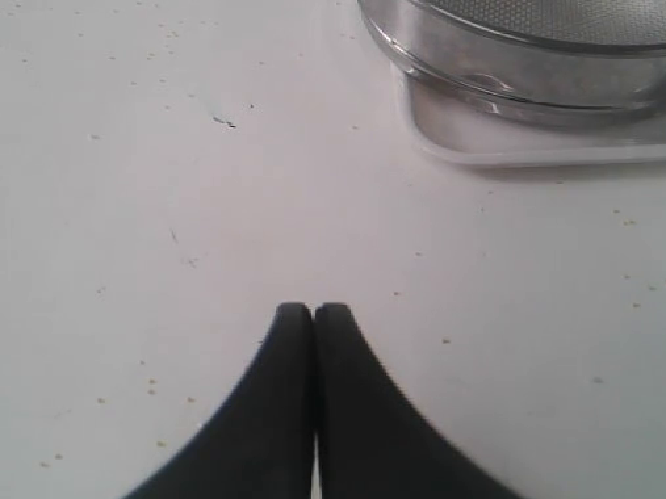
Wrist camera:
- In a left-right flipped copy of this image, is the sieve at 557,9 to the right or left of the gripper?
- left
- Which vertical edge of the picture, left or right, is nearest to the white tray at 457,134?
- right
